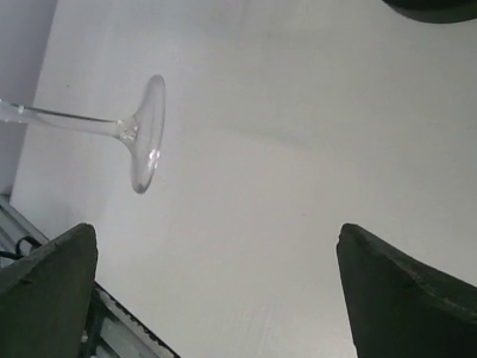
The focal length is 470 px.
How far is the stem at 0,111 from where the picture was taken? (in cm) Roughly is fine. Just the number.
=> 24
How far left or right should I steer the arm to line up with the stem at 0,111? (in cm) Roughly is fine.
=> left 11
